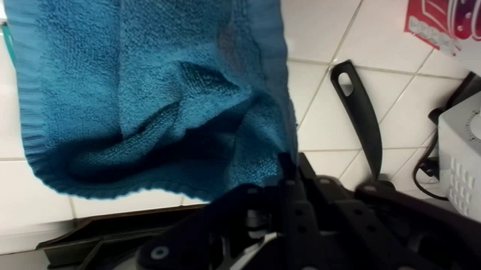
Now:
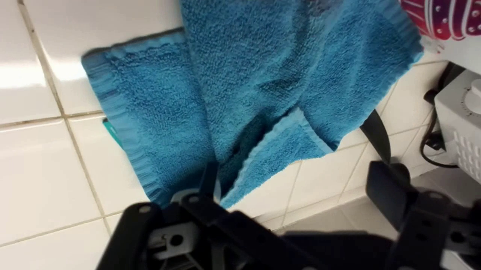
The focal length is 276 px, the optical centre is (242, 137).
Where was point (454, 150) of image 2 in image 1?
[448, 180]
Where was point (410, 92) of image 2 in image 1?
[415, 107]
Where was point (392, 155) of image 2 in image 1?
[382, 171]
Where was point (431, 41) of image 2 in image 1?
[449, 40]
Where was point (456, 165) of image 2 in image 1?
[446, 198]
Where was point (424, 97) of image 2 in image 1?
[429, 115]
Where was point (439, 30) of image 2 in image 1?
[459, 28]
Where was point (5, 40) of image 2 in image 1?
out of view
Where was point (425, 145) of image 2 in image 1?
[419, 169]
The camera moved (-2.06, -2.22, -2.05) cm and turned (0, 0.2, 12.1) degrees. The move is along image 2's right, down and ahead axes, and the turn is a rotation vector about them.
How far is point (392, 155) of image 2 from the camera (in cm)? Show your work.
Same point in image 1: (382, 171)
Lens distortion: small
Without the rotation = (382, 171) rotated by (0, -0.2, -12.1) degrees = (385, 141)
Shift in y = 141 - 155 = -14 px
Pixels from centre = 141 - 137 = 4 px
Depth = (focal length * move down - pixels from centre * move ahead) / shift = (276 * (-2.22) - 4 * (-2.05)) / (-14) = (-612.72 - (-8.2)) / (-14) = -604.52 / (-14) = 43.2 cm
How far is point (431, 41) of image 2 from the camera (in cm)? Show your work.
Same point in image 1: (449, 40)
Lens distortion: small
Without the rotation = (449, 40) rotated by (0, -0.2, -12.1) degrees = (423, -1)
Shift in y = -1 - 41 = -42 px
Pixels from centre = -1 - 137 = -138 px
Depth = (focal length * move down - pixels from centre * move ahead) / shift = (276 * (-2.22) - (-138) * (-2.05)) / (-42) = (-612.72 - 282.9) / (-42) = -895.62 / (-42) = 21.3 cm
